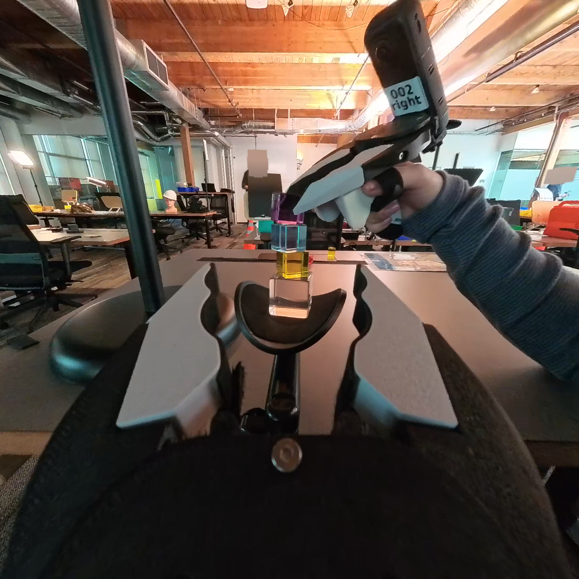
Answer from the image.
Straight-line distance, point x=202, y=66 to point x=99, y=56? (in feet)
20.8
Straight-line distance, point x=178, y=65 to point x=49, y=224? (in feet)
12.7
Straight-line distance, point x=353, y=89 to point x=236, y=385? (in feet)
21.3
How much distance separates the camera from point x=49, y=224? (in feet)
14.1
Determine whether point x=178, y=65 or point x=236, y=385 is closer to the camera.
point x=236, y=385
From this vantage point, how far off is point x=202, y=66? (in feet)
15.7
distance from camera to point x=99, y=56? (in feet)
0.8
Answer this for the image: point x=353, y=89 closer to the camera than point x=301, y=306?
No.
